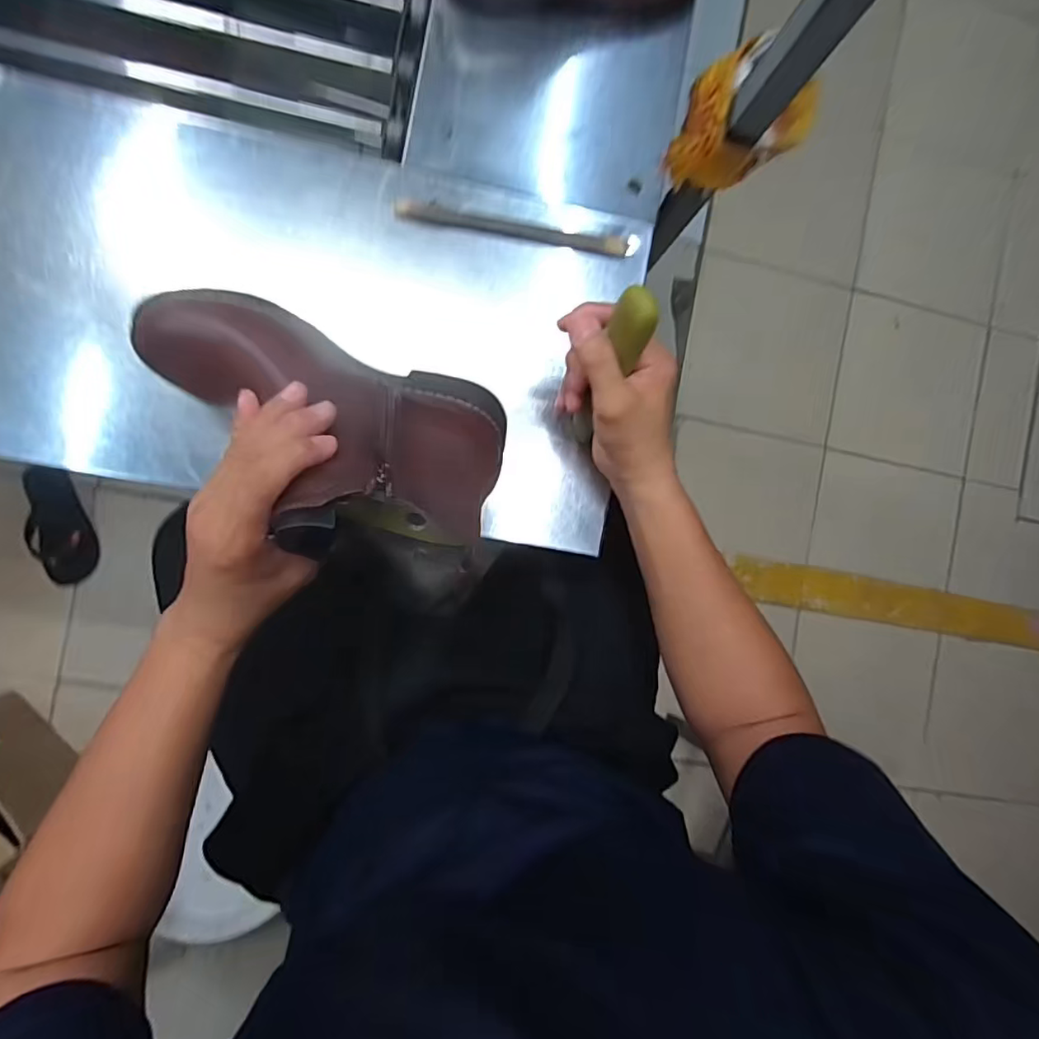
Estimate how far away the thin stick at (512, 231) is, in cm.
47.5
